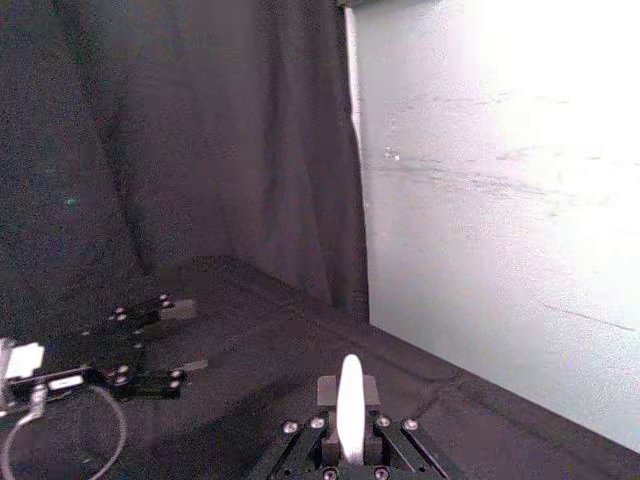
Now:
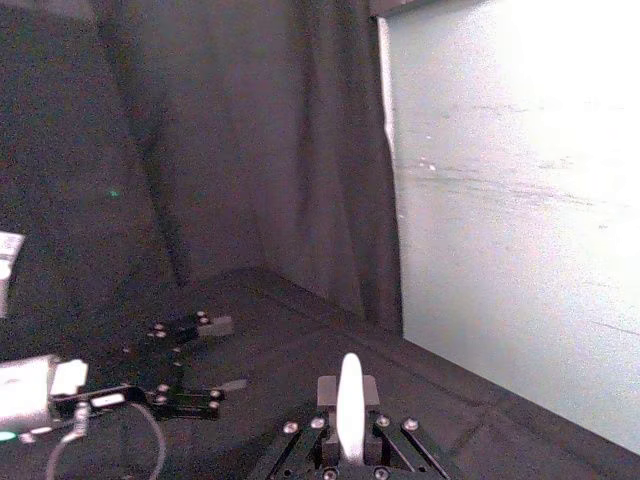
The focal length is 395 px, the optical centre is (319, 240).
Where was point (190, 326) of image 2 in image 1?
[152, 309]
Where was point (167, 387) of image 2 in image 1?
[127, 368]
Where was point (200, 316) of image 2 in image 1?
[162, 300]
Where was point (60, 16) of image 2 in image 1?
out of view
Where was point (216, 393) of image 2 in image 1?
[177, 373]
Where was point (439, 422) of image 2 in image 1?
[397, 397]
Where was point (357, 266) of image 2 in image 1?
[324, 255]
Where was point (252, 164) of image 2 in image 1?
[218, 152]
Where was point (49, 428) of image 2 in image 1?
[4, 413]
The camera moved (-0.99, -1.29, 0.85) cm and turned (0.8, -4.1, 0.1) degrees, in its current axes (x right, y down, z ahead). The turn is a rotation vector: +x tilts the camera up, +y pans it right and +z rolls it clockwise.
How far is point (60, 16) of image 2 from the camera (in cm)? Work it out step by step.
Same point in image 1: out of view, so can't triangulate
Estimated depth ≈ 60.7 cm
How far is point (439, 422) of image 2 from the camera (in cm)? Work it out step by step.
Same point in image 1: (397, 397)
Lens distortion: small
Corrected for the turn = (397, 397) rotated by (-0.8, 4.1, -0.1) degrees = (428, 406)
Shift in y = 406 − 422 = -16 px
Pixels from centre = 406 − 240 = 166 px
Depth = (focal length × move down − pixels from centre × move ahead) / shift = (395 × (-1.29) − 166 × 0.85) / (-16) = (-509.55 − 141.1) / (-16) = -650.65 / (-16) = 40.7 cm
